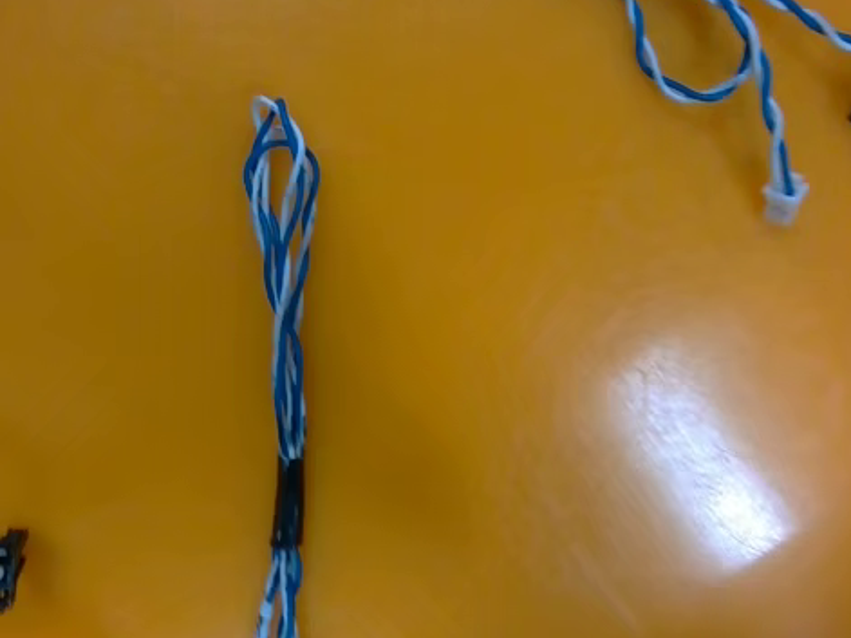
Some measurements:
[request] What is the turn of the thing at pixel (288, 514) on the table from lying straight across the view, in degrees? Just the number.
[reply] 87
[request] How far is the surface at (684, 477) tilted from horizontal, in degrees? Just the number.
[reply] 0
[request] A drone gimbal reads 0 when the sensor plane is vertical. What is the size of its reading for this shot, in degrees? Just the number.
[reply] 78
